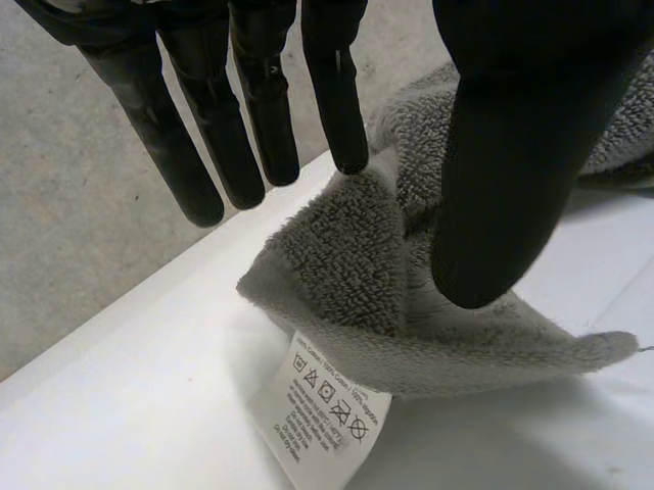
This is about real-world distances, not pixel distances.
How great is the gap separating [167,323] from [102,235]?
211 millimetres

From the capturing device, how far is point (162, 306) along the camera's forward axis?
457 mm

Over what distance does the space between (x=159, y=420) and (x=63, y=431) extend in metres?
0.115

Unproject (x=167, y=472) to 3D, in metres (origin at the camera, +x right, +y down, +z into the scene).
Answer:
(-0.104, 0.145, 0.256)

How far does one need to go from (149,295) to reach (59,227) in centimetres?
15.3

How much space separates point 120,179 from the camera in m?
0.541

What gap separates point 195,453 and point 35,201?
0.425m

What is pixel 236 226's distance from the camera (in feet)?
1.849

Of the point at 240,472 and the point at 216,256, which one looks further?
the point at 216,256

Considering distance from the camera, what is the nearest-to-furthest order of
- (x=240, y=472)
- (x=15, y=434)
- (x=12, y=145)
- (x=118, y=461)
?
(x=240, y=472) → (x=118, y=461) → (x=15, y=434) → (x=12, y=145)

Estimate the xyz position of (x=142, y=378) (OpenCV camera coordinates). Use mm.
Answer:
(-166, 117, 358)

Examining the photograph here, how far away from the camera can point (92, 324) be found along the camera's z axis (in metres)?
0.527

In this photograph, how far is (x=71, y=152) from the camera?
51.3 cm

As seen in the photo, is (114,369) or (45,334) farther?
(45,334)

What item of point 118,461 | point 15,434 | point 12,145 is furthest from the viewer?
point 12,145

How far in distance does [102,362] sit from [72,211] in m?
0.224

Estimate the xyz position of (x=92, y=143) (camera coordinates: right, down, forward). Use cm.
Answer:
(-30.9, -13.8, 52.2)

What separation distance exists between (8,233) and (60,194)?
0.076 metres

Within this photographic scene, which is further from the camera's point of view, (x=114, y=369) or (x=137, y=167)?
(x=137, y=167)

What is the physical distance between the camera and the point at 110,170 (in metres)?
0.535

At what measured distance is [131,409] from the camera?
1.073ft

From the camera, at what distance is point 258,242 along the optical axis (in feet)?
1.560

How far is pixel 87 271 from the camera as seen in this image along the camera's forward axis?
0.542 m
